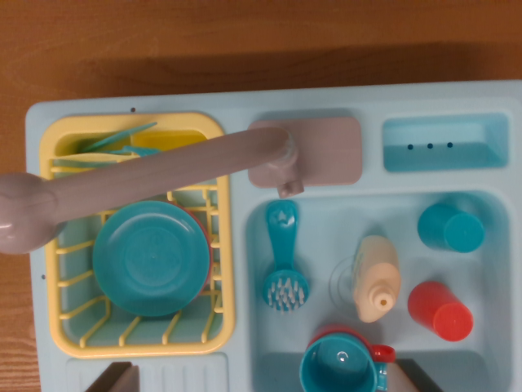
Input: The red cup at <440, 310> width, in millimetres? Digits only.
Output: 33
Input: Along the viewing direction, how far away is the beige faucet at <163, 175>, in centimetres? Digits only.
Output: 20.6
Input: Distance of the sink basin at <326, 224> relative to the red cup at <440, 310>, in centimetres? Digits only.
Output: 11.4
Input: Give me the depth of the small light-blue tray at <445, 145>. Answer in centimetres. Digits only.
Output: 41.4
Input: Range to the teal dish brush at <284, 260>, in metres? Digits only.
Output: 0.430
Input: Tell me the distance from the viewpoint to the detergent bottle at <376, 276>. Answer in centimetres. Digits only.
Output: 36.0
